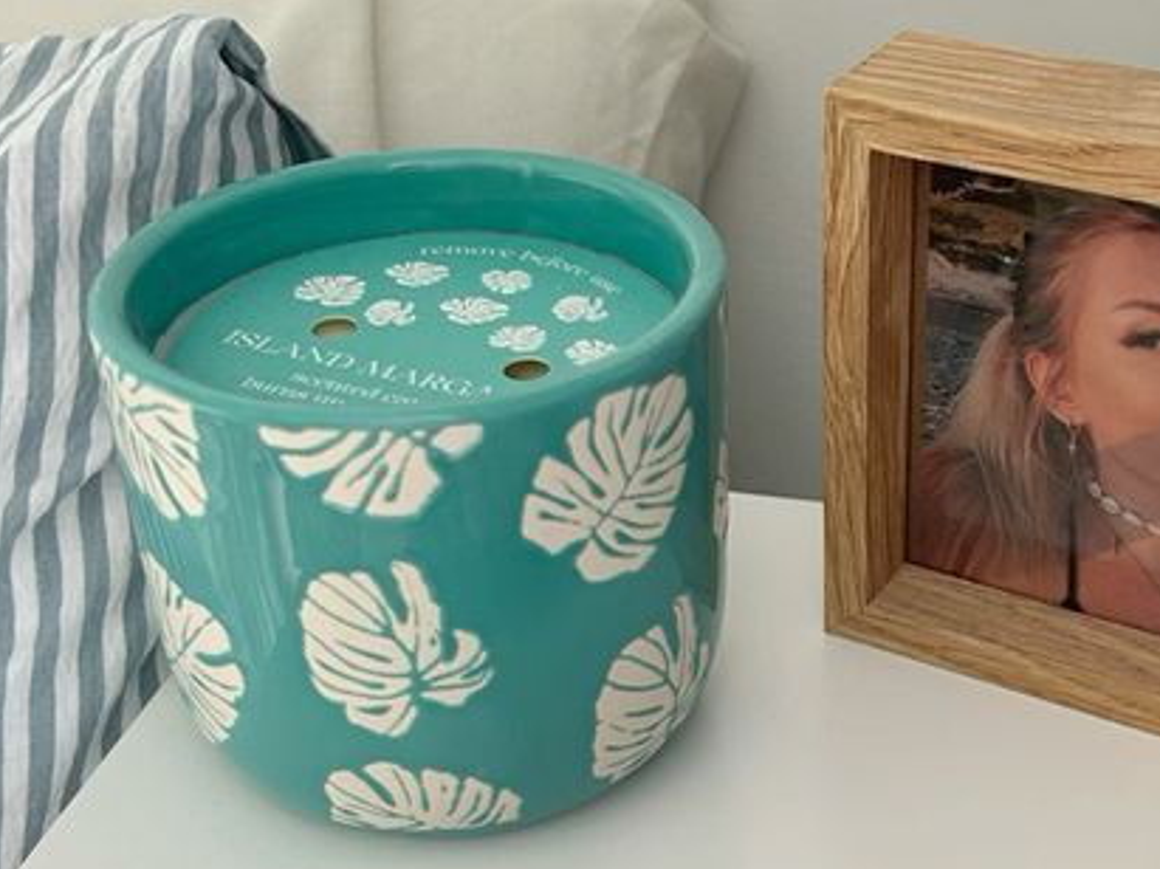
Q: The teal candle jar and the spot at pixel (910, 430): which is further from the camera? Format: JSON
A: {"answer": "spot at pixel (910, 430)"}
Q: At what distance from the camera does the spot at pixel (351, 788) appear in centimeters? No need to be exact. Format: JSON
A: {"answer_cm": 60}
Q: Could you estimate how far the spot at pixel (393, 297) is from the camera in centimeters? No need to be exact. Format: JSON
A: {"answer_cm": 62}
